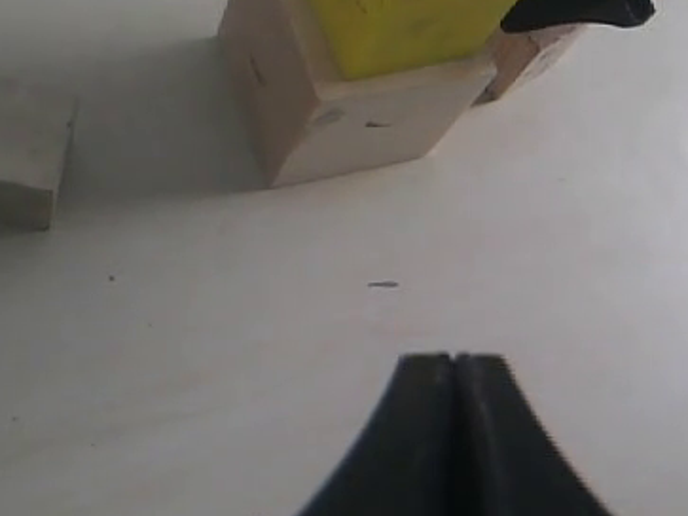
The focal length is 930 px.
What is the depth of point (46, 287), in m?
0.35
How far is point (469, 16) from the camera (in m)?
0.33
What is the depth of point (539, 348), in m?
0.42
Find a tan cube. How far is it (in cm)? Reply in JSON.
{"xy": [323, 124], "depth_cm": 35.6}
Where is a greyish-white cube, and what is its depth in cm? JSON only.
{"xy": [6, 141], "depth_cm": 32.7}
